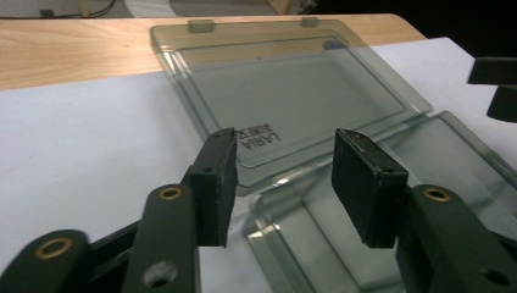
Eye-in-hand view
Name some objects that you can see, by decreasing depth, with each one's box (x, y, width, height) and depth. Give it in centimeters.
- clear plastic box: [151, 18, 366, 275]; 23.8 cm
- white paper sheet: [0, 39, 517, 253]; 14.9 cm

